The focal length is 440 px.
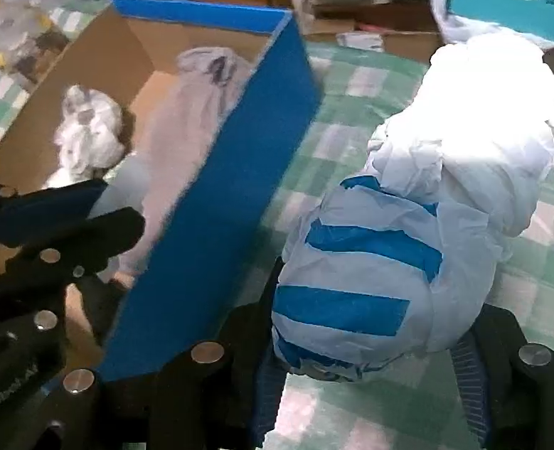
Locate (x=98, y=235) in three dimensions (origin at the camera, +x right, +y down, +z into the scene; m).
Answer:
(-0.066, 0.006, 0.151)

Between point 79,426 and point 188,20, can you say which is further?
point 188,20

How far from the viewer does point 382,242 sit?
83 millimetres

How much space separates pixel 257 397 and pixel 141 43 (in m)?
0.450

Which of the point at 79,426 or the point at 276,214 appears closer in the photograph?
the point at 79,426

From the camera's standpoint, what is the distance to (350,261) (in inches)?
3.24

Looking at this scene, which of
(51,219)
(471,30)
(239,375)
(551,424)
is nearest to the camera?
(551,424)

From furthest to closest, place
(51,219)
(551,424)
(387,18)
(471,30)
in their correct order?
(387,18), (471,30), (51,219), (551,424)

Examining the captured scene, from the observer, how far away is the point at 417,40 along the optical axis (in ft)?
2.162

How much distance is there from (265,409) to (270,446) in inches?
9.22

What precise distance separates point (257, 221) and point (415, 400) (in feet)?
0.588

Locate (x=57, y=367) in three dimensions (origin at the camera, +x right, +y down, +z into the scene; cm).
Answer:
(-6.4, 4.1, 10.9)

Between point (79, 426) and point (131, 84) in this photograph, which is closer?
point (79, 426)

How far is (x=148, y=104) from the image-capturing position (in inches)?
17.96

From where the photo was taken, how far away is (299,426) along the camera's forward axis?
0.286 meters

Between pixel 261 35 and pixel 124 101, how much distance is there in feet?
0.669

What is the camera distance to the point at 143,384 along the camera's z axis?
0.274 feet

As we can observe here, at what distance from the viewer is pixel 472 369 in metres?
0.082

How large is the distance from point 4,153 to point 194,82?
0.637 ft

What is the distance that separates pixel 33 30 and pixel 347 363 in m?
0.459

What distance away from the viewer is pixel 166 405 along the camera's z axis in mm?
72

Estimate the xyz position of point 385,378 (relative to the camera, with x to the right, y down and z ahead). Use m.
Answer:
(0.072, 0.110, 0.290)

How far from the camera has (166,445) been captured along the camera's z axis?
2.51 inches
